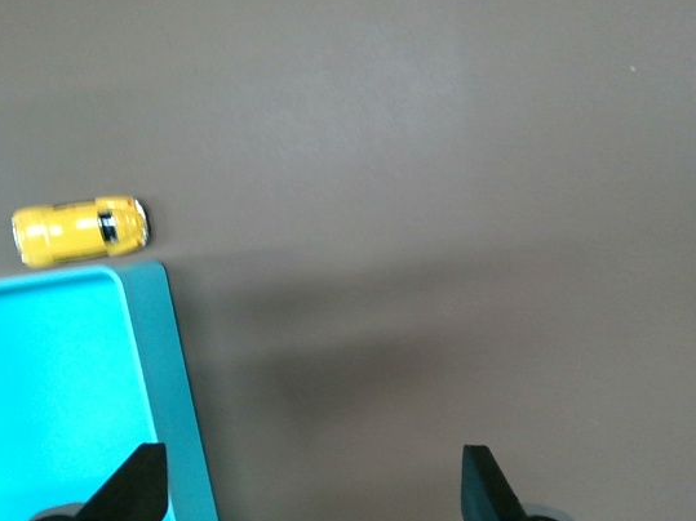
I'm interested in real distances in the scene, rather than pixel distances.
[request] Find the distance between the spot at [48, 56] and the spot at [178, 226]. Tell me briefly.
[reply] 16.9 cm
[request] What depth does the camera see the spot at [178, 226] at? Tell me briefly.
[reply] Looks like 42.7 cm.
[request] Can you tell how far the spot at [48, 56] is from the camera? Tell me briefly.
[reply] 40.4 cm, roughly.
[request] Please report the distance between the lens and the spot at [612, 237]. Tell me briefly.
[reply] That's 42.8 cm.
[request] How far away does the spot at [284, 413] sit from the point where this was shot? Tell me briefly.
[reply] Its depth is about 45.3 cm.
